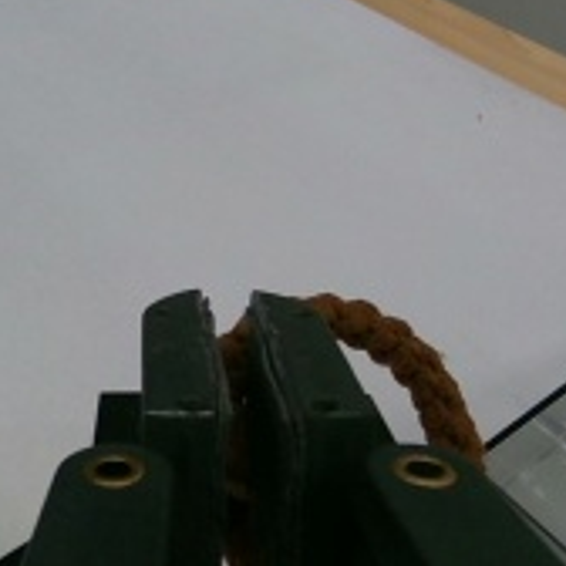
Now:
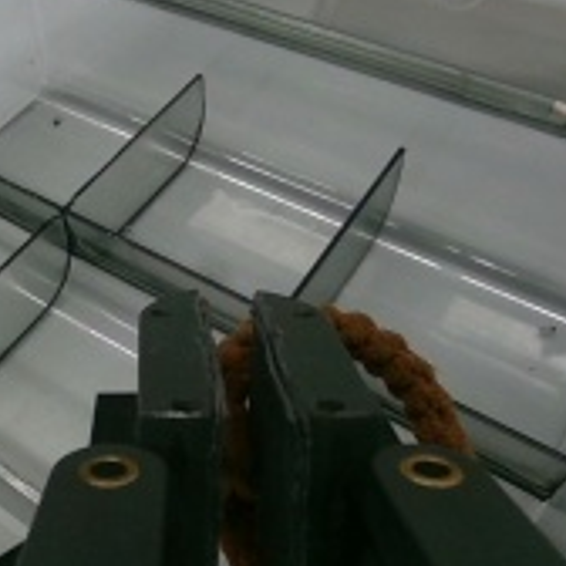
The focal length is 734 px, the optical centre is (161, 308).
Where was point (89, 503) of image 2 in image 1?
on the gripper
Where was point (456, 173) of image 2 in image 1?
out of view
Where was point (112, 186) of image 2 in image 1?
out of view
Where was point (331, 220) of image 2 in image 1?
out of view
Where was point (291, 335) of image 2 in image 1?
on the gripper
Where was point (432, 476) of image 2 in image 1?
on the gripper
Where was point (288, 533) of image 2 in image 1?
on the gripper
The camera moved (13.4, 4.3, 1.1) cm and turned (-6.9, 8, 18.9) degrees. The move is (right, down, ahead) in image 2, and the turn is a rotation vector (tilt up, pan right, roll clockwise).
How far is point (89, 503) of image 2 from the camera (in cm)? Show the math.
Match in image 1: it moves with the camera, so can't triangulate
Estimated depth ≈ 6.6 cm
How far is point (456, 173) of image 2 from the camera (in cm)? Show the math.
Match in image 1: out of view, so can't triangulate
Estimated depth ≈ 17.2 cm
